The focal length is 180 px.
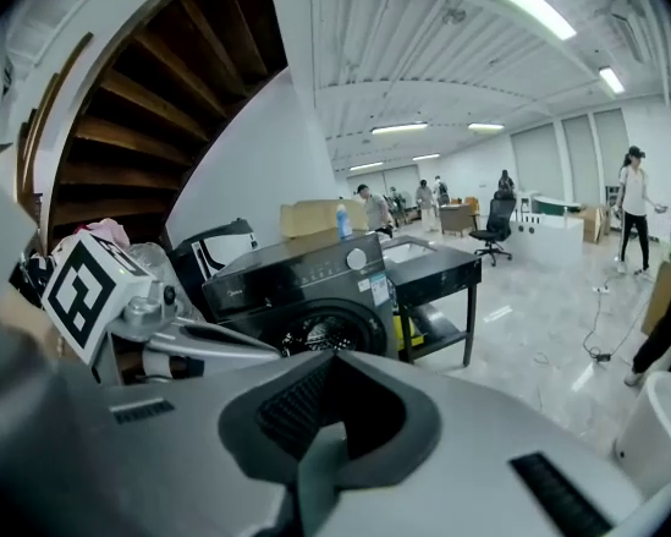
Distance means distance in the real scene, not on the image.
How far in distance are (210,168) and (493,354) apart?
282.1cm

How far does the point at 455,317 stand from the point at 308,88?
9.773 feet

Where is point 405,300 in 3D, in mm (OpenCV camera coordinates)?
(329, 153, 834)

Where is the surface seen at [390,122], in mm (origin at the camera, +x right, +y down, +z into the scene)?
(1062, -2821, 2887)

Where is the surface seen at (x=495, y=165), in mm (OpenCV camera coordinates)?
(4135, -2606, 3396)

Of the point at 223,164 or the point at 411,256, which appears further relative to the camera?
the point at 223,164

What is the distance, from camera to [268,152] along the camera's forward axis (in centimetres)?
136.8

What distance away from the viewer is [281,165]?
142.0 centimetres

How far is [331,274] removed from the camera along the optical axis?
0.551 metres

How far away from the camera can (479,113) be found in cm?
240.5

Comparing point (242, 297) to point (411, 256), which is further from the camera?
point (411, 256)

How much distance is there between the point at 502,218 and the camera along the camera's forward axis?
205.5 centimetres

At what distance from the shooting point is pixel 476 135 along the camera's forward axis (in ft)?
11.412

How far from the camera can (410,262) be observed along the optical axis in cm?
101.1

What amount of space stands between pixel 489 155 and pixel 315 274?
5856mm

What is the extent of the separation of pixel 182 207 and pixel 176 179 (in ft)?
0.900

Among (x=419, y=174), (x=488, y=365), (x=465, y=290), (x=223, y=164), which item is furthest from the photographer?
(x=419, y=174)

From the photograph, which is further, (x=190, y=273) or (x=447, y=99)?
(x=447, y=99)

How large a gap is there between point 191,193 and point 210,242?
2.521 ft

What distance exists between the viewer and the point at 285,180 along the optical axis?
146.2 centimetres

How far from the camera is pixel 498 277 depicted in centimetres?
194.1

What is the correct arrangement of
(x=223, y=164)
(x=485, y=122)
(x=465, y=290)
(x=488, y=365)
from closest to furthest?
(x=488, y=365) → (x=223, y=164) → (x=465, y=290) → (x=485, y=122)

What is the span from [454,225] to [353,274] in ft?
13.323
